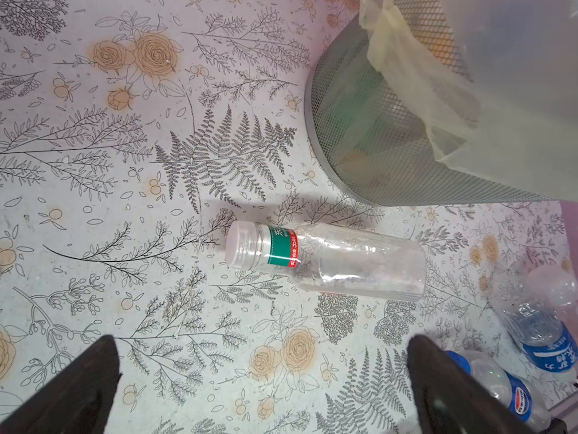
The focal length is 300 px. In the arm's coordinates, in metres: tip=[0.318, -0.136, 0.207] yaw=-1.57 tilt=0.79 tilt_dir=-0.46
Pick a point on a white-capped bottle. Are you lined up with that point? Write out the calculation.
White-capped bottle: at (332, 259)
Going straight down, the gripper lands at: (180, 283)
Offset right in the picture ~ 0.120 m
Offset up in the picture ~ 0.019 m
Picture right, in the arm's axes = (cos(yaw), sin(yaw)) = (cos(-1.57), sin(-1.57)) = (0.001, -1.000)
Picture up, in the arm's axes = (-sin(yaw), cos(yaw)) = (1.000, 0.001)
Move = offset right * picture right + offset up * picture up = 0.120 * (0.001, -1.000) + 0.019 * (1.000, 0.001) = (0.019, -0.120) m
New position = tip + move = (0.318, -0.136) + (0.019, -0.120) = (0.337, -0.256) m
Length of the move = sqrt(0.019**2 + (-0.120)**2) = 0.121 m
Lined up (within 0.02 m)? 0.121 >= 0.02, so no
